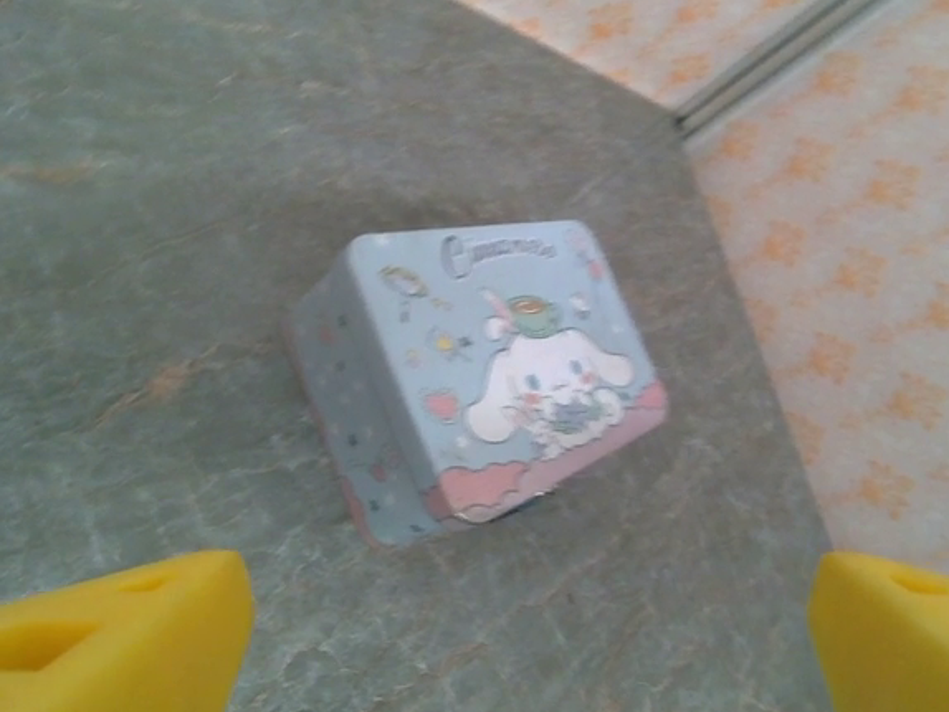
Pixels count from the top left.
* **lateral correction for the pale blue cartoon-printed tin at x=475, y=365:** left: 2.4 centimeters
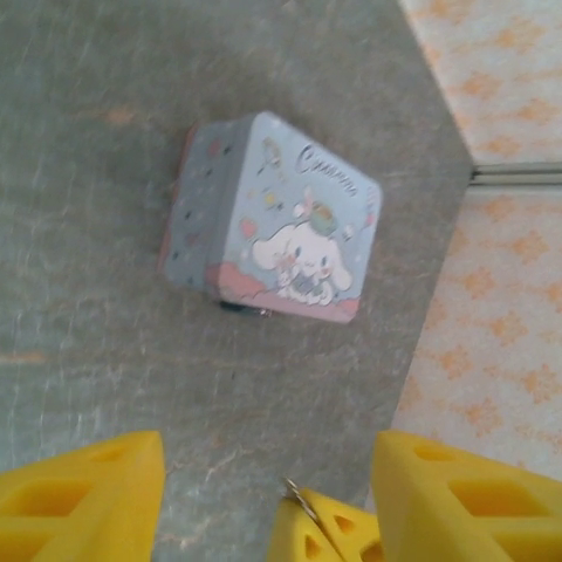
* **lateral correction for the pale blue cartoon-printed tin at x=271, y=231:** right: 0.2 centimeters
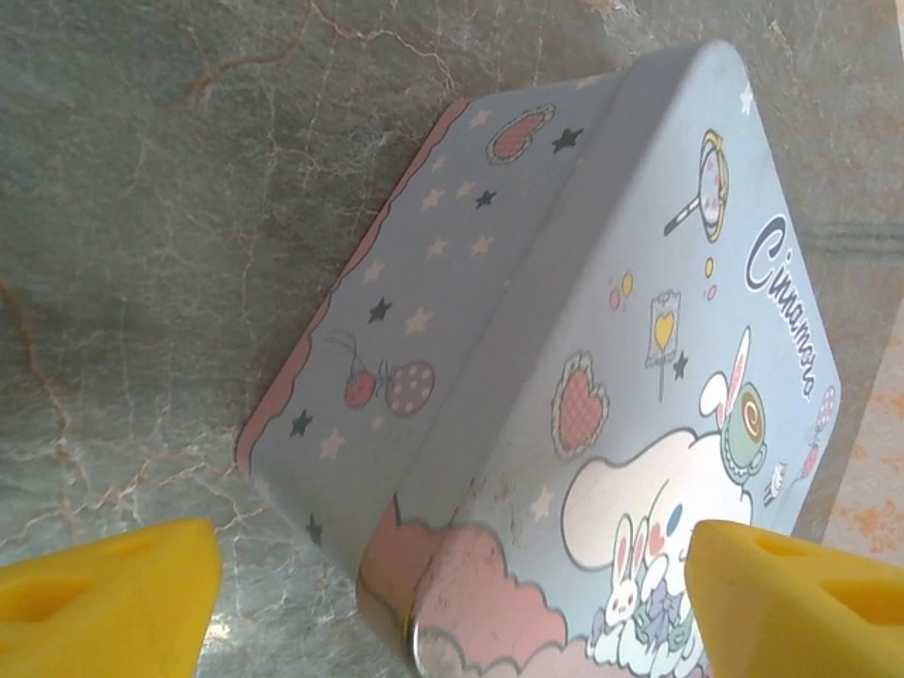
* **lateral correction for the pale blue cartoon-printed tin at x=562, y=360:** right: 1.9 centimeters
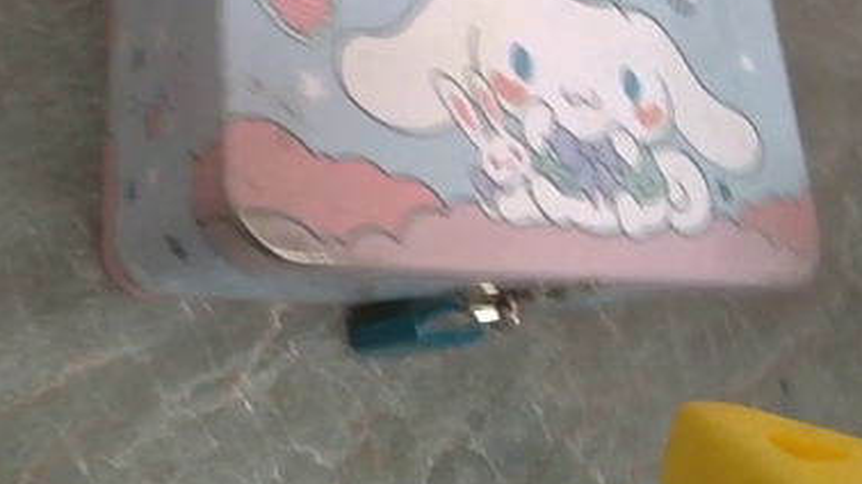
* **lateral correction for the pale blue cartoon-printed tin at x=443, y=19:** right: 2.4 centimeters
